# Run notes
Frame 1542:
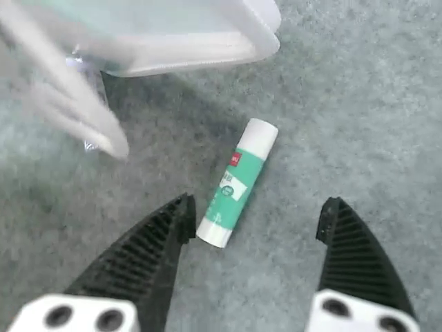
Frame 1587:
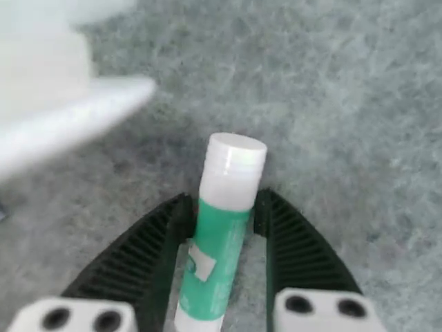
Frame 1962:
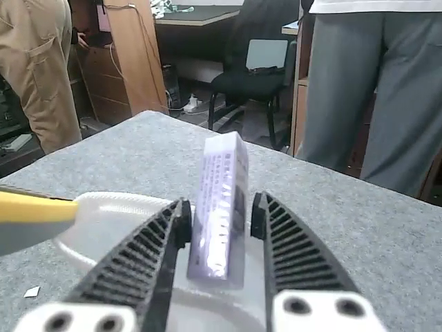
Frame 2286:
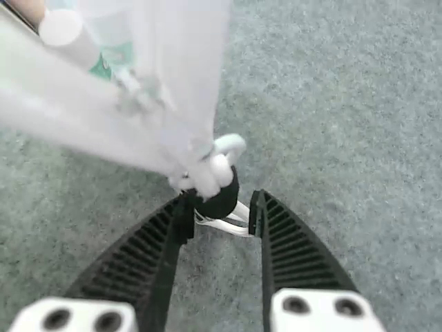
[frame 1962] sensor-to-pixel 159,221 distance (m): 0.114
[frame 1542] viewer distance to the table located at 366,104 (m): 0.203
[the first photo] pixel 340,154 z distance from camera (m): 0.201
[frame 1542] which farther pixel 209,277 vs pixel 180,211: pixel 209,277
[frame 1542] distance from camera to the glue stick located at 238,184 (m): 0.183
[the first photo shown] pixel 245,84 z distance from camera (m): 0.204
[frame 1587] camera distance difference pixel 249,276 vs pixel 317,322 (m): 0.059
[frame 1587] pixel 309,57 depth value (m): 0.100
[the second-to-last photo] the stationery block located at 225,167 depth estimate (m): 0.140
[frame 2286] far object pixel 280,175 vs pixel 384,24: pixel 384,24
